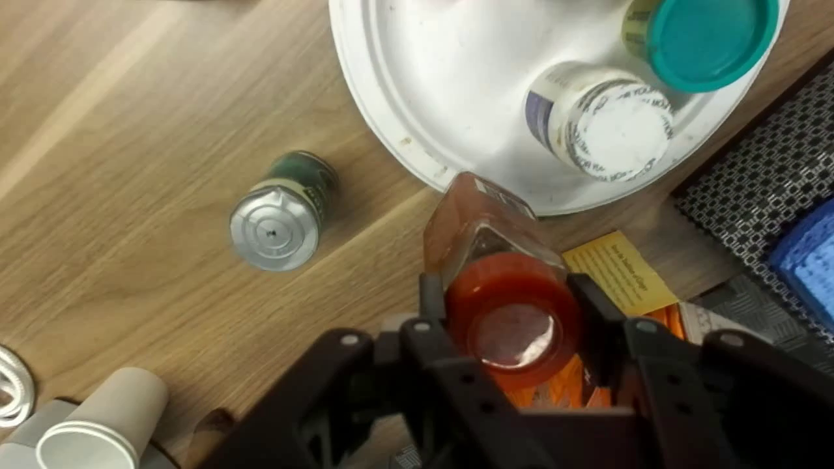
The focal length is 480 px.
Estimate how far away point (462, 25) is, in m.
0.250
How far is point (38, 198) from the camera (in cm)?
30.0
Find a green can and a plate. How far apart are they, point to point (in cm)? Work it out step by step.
Green can: pixel (279, 215), depth: about 23.0 cm
Plate: pixel (444, 59), depth: about 25.7 cm
Offset across the image: about 11.8 cm
Depth offset = 25.7 - 23.0 = 2.7 cm
Total distance = sqrt(offset across the image^2 + depth offset^2) = sqrt(11.8^2 + 2.7^2) = 12.1 cm
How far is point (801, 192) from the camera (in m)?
0.224
